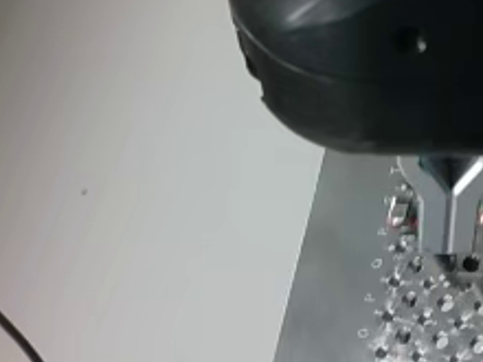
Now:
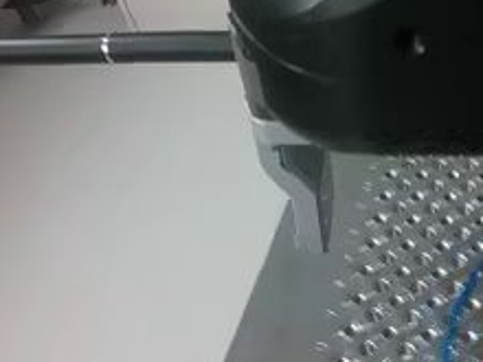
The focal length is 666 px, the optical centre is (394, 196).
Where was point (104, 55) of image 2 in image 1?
out of view
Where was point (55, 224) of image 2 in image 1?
[163, 27]
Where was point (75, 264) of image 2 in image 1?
[188, 64]
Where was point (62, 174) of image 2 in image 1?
out of view
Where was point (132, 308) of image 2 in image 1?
[245, 100]
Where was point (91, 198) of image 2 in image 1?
out of view
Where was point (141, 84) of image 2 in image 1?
out of view
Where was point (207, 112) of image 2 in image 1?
out of view
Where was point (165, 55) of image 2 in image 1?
out of view
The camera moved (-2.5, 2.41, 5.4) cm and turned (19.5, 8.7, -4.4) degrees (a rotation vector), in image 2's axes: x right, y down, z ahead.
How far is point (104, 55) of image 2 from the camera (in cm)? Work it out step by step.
Match in image 1: out of view, so can't triangulate
Depth ≈ 66.0 cm
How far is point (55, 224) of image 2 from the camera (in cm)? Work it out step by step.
Match in image 1: (163, 27)
Lens distortion: small
Corrected for the turn = (163, 27) rotated by (-19.5, -8.7, 4.4) degrees = (57, 232)
Shift in y = 232 - 224 = 8 px, too small to triangulate
Depth ≈ 151.0 cm
